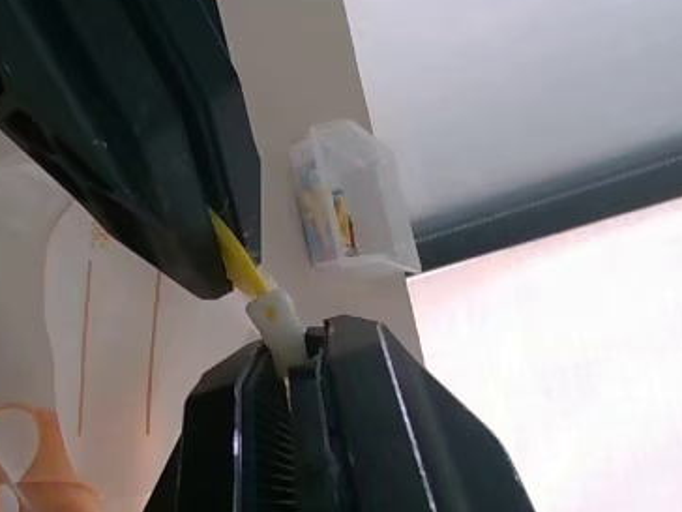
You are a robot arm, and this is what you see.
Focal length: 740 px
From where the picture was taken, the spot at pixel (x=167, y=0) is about 9.3 cm away.
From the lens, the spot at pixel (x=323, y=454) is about 6.6 cm away.
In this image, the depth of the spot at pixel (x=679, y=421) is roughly 76.1 cm.
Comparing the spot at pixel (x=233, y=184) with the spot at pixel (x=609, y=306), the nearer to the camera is the spot at pixel (x=233, y=184).
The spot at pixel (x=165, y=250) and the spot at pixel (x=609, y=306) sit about 75.2 cm from each other.
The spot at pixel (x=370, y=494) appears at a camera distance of 6.1 cm.
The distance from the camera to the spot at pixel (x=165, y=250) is 10.0 cm.
